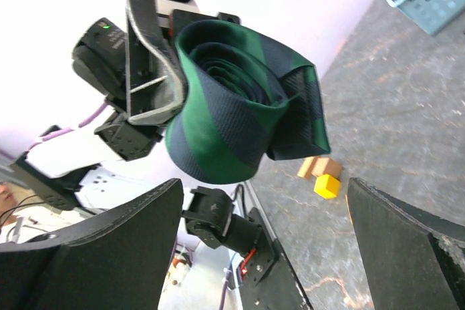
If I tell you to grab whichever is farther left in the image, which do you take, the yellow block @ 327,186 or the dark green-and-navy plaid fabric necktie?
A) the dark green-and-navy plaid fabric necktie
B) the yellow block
A
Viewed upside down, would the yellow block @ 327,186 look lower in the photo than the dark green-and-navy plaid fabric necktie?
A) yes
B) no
B
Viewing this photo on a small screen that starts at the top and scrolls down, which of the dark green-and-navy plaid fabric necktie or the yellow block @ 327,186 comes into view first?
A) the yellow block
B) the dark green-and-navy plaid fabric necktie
B
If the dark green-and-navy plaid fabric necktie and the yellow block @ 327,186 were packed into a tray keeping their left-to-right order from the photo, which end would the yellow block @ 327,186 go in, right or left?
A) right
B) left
A
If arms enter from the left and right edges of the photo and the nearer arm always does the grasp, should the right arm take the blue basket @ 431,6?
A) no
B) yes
B
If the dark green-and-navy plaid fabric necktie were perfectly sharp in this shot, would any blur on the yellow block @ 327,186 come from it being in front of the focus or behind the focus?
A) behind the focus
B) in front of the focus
A
